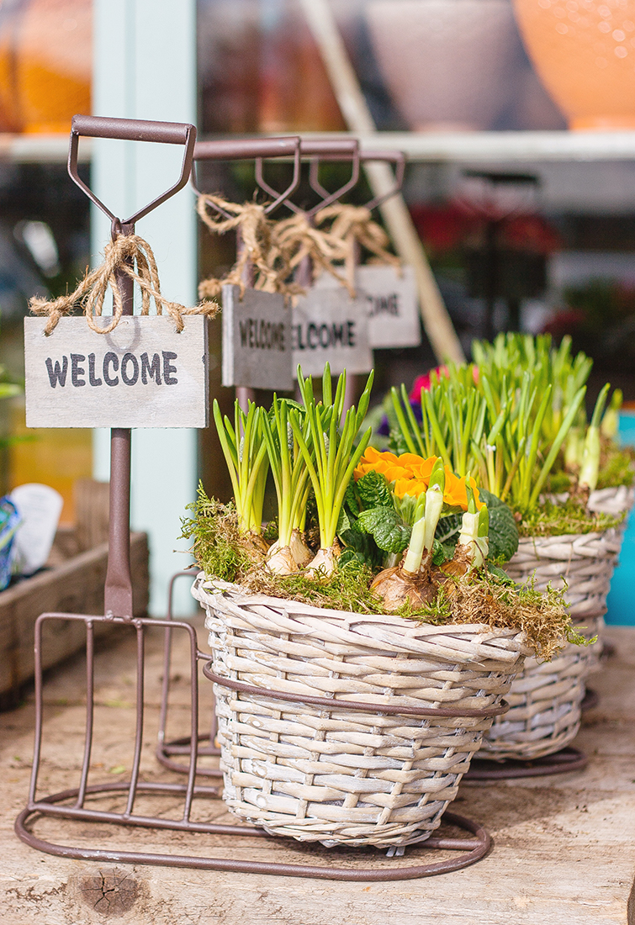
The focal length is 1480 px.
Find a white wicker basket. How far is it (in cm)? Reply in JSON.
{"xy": [348, 741], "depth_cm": 82.5}
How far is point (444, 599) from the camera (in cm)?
83.1
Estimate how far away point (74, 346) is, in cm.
88.2
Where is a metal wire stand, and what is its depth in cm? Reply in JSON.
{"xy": [126, 621], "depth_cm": 89.9}
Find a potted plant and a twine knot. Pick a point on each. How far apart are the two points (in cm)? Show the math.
Potted plant: at (355, 626), depth ≈ 80.0 cm
Twine knot: at (104, 278), depth ≈ 87.6 cm
Difference across the image ≈ 24.5 cm
Depth difference = 87.6 - 80.0 = 7.6 cm
Total distance = √(difference across the image² + depth difference²) = √(24.5² + 7.6²) = 25.7 cm
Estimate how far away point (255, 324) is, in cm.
99.8
